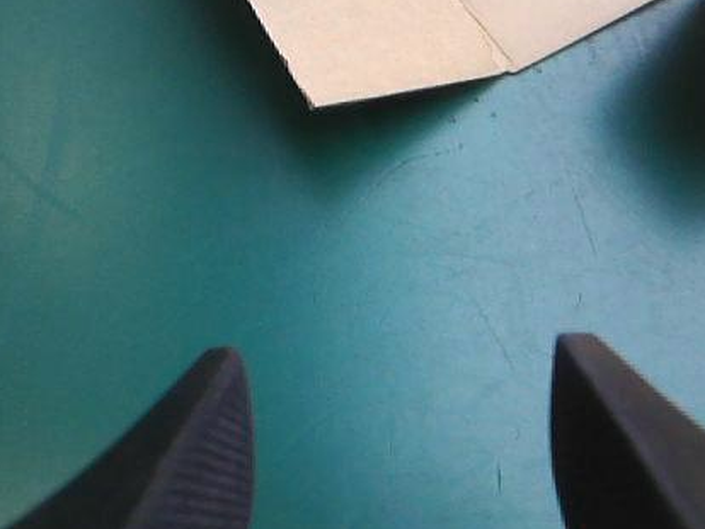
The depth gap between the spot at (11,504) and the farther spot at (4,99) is 6 centimetres.
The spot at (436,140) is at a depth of 33 centimetres.
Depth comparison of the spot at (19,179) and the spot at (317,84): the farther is the spot at (19,179).
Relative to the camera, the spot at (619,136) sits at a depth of 33 centimetres.
